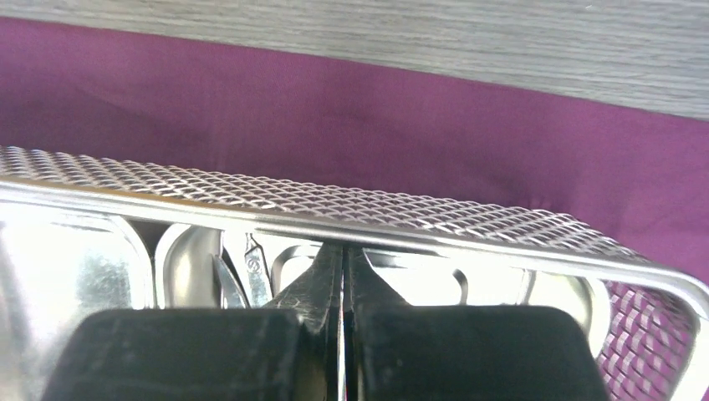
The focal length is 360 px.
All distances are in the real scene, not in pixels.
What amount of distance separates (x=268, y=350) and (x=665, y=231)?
0.20 meters

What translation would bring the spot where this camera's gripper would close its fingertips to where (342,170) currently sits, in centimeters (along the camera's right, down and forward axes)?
(0.0, -3.4, 1.4)

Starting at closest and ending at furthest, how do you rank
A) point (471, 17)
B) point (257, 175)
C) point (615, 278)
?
point (615, 278) < point (471, 17) < point (257, 175)

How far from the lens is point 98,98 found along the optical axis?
158 millimetres

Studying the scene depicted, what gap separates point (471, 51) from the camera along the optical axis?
0.15 m

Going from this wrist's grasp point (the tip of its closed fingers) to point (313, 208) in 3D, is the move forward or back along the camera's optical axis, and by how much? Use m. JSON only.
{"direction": "back", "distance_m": 0.034}

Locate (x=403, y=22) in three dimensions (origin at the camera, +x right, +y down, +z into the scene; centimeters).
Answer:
(2.1, -7.3, 14.4)

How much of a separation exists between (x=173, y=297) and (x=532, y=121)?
0.16m

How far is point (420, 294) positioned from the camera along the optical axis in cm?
17.4

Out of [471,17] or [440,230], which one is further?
[471,17]

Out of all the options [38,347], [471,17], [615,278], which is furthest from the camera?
[38,347]

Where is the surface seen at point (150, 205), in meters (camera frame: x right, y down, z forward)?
(-0.055, 0.000, 0.098)

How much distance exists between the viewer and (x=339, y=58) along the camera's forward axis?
5.88 inches

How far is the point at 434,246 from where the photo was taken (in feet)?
0.34

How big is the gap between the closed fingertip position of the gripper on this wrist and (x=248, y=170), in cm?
5.7

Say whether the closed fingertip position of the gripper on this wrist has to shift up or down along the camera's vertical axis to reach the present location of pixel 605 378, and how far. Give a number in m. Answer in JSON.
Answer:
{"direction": "down", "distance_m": 0.046}

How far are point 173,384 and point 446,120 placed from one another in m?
0.15

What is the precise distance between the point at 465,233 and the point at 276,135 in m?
0.09

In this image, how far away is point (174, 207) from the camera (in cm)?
9.8

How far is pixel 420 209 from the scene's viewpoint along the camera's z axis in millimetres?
134

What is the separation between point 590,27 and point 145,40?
0.594 ft

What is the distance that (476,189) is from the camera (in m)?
0.16

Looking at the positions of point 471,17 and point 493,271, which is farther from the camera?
point 493,271

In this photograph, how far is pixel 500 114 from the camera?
0.502 feet

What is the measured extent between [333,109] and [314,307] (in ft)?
0.32

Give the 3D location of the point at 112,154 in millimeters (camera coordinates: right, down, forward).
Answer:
(-109, -23, 165)
